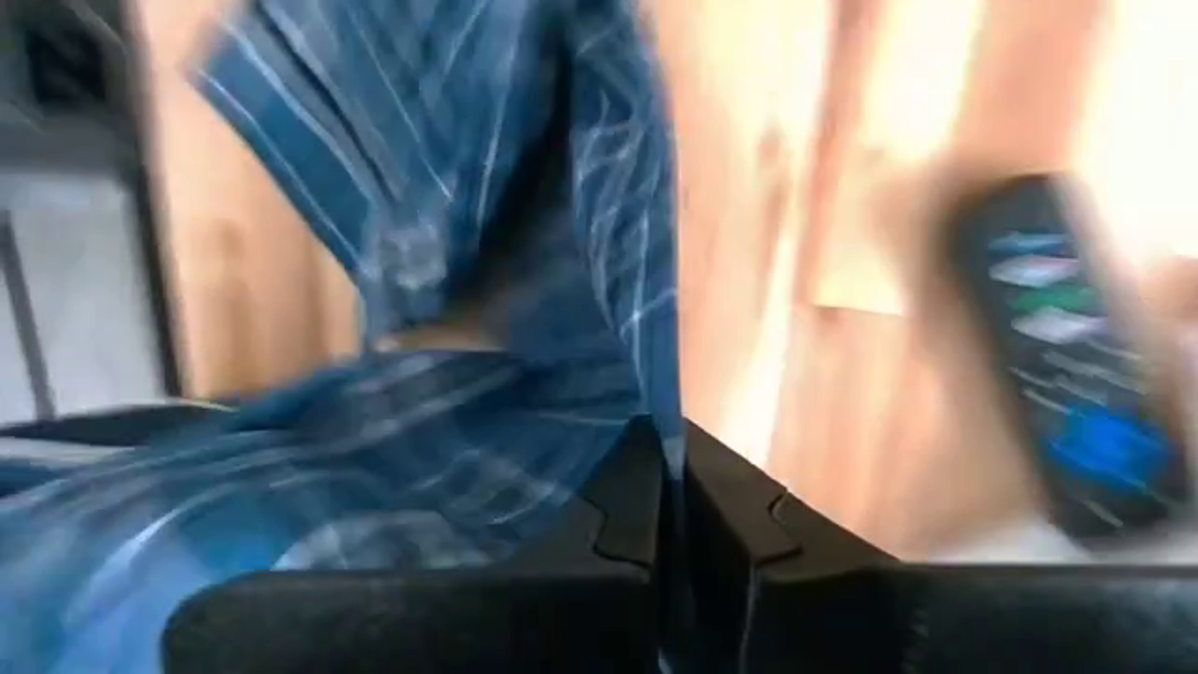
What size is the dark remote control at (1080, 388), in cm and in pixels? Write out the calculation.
True span ≈ 13.0 cm
Edge pixels: (1002, 186), (1134, 528)
Span in pixels = √((1134 - 1002)² + (528 - 186)²) = 367 px
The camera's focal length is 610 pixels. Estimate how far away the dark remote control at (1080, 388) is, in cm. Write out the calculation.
Distance from the camera = focal length · true span / span in pixels = 610 · 13.0 / 367 = 21.6 cm
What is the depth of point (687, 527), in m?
0.083
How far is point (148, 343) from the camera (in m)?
0.326
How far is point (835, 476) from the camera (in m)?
0.251
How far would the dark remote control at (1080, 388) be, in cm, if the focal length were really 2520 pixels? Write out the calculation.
Distance from the camera = focal length · true span / span in pixels = 2520 · 13.0 / 367 = 89.3 cm
